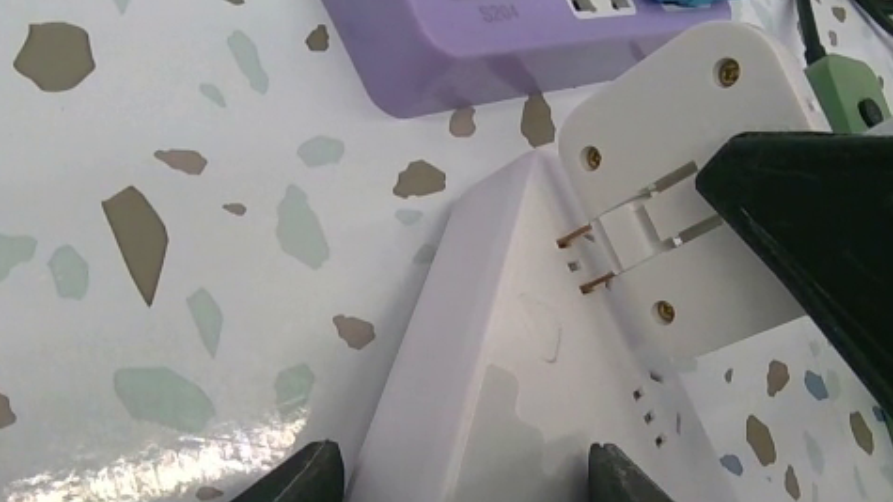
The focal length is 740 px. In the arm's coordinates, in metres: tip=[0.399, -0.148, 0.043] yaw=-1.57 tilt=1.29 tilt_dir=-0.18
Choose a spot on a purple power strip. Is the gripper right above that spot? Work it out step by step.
Purple power strip: at (450, 6)
Spot straight below the gripper: (462, 457)
Error right in the picture ≈ -0.006 m
Error up in the picture ≈ 0.119 m
Picture right, in the arm's axes = (cos(yaw), sin(yaw)) = (cos(-1.57), sin(-1.57)) = (0.001, -1.000)
Picture up, in the arm's axes = (-sin(yaw), cos(yaw)) = (1.000, 0.001)
Move = error right · picture right + error up · picture up = -0.006 · (0.001, -1.000) + 0.119 · (1.000, 0.001) = (0.119, 0.006) m
New position = tip + move = (0.399, -0.148) + (0.119, 0.006) = (0.518, -0.142) m
Distance to move = √(0.119² + 0.006²) = 0.119 m
Lined up (within 0.02 m)? 0.119 ≥ 0.02, so no
